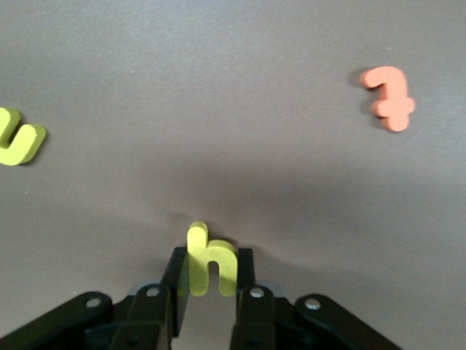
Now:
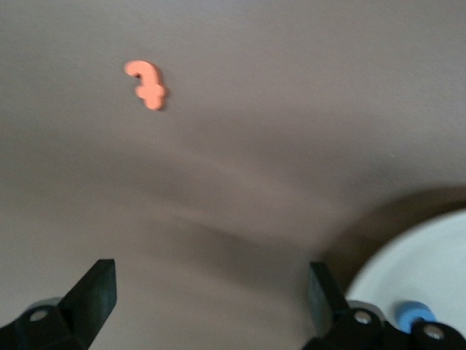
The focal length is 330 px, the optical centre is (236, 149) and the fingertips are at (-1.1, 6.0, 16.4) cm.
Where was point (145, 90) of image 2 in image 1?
[390, 105]
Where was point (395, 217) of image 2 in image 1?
out of view
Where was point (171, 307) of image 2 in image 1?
out of view
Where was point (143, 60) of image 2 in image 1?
[388, 65]
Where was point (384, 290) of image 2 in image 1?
out of view
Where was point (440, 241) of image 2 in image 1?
out of view
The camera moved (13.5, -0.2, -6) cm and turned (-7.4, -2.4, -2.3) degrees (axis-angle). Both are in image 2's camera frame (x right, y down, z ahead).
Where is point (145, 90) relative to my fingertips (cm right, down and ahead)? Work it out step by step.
Same point in image 1: (390, 105)
Lens distortion: small
Corrected for the turn = (390, 105) rotated by (7.4, 2.4, 2.3) degrees = (414, 66)
Shift in x = 414 − 145 = 269 px
Pixels from centre = 414 − 236 = 178 px
Depth = (focal length × move right − pixels from centre × move ahead) ÷ shift = (330 × 13.5 − 178 × (-6)) ÷ 269 = (4455 − (-1068)) ÷ 269 = 5523 ÷ 269 = 20.5 cm
Right of the camera = (x − centre x) × depth ÷ focal length = (145 − 236) × 20.5 ÷ 330 = -5.7 cm
Down from the camera = (y − centre y) × depth ÷ focal length = (90 − 149) × 20.5 ÷ 330 = -3.7 cm
From the fingertips = (right, down, depth) − fingertips = (-5.7, -3.7, 20.5) − (-1.1, 6.0, 16.4) = (-4.6, -9.7, 4.1) cm
Would closing now pinch that exact spot? no
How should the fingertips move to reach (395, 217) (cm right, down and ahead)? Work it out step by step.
Same point in image 1: out of view, so can't triangulate
Estimated depth ≈ 21.9 cm
Right of the camera ≈ 10.7 cm
Down from the camera ≈ 4.6 cm
From the fingertips = (right, down, depth) − fingertips = (10.7, 4.6, 21.9) − (-1.1, 6.0, 16.4) = (11.8, -1.4, 5.5) cm
Would closing now pinch that exact spot? no
